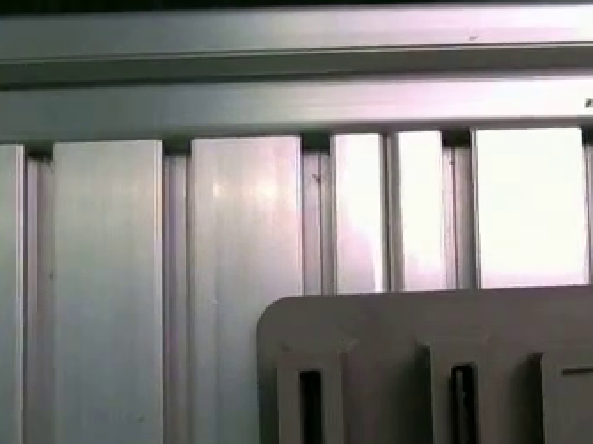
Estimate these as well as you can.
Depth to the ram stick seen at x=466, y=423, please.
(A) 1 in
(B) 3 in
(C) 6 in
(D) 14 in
(C) 6 in
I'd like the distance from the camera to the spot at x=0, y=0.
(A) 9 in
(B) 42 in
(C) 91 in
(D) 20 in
(B) 42 in
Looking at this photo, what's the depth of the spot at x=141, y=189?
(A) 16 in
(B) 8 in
(B) 8 in
